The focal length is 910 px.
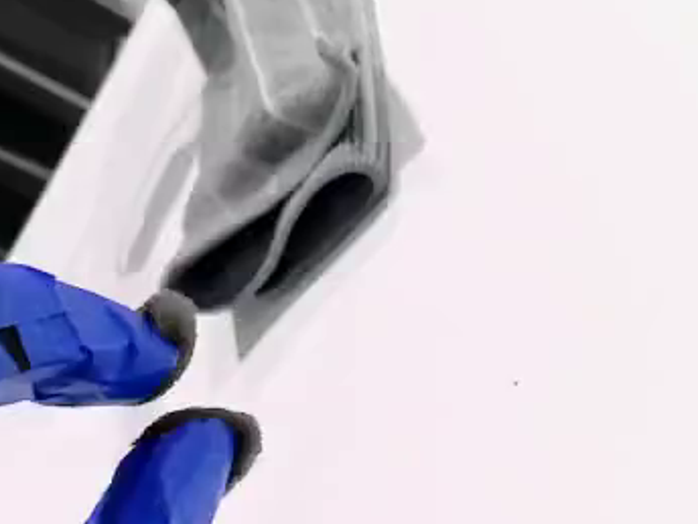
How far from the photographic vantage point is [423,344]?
0.202 metres

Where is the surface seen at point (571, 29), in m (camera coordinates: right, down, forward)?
(0.047, -0.049, 0.203)

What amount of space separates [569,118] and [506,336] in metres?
0.047

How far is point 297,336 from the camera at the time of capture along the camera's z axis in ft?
0.819

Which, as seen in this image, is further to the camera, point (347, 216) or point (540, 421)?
point (347, 216)

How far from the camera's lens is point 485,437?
17.4 centimetres

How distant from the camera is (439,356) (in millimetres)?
195

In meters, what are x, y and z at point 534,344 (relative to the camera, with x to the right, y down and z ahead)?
(0.035, 0.015, 0.173)

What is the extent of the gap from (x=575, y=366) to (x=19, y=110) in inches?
74.37

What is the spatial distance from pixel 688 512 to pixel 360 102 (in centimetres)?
15.6

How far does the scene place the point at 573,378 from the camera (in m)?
0.162

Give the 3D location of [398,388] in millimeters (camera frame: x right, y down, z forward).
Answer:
(11, 28, 202)

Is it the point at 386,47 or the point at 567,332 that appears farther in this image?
the point at 386,47

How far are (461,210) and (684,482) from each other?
8.8cm

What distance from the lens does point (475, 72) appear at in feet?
0.750

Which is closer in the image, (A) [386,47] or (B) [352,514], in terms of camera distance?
(B) [352,514]

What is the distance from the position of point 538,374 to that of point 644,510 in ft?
0.114

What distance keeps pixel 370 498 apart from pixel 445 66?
4.47 inches

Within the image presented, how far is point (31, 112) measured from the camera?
189.1cm

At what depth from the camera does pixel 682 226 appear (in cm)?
15.6

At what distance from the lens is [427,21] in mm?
261
